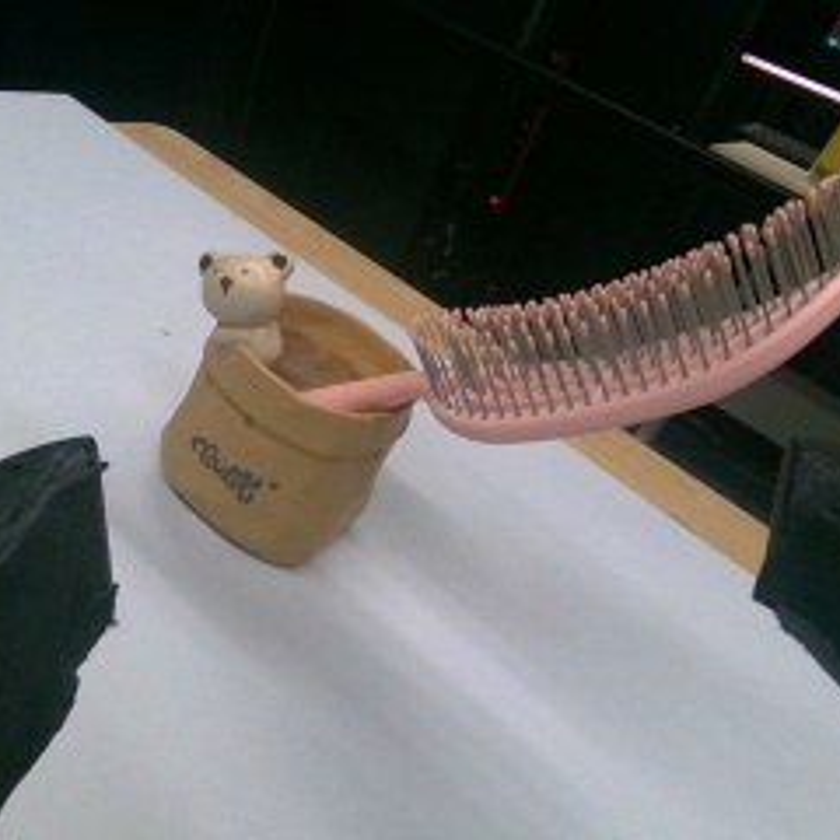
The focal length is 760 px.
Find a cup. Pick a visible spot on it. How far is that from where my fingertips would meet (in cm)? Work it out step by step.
Where the fingertips would meet: at (433, 464), depth ~ 11.2 cm
Cup: at (281, 460), depth ~ 26.1 cm
Forward = object depth - fingertip depth = 26.1 - 11.2 = 14.9 cm
Right of the fingertips ~ -4.0 cm
Down from the fingertips ~ 0.7 cm
Distance = sqrt(forward**2 + right**2 + down**2) = sqrt(14.9**2 + (-4.0)**2 + 0.7**2) = 15.4 cm
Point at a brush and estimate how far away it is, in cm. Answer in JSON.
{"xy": [638, 344], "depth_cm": 19.7}
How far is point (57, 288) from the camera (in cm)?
38.8
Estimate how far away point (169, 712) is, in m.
0.230
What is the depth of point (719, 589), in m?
0.377
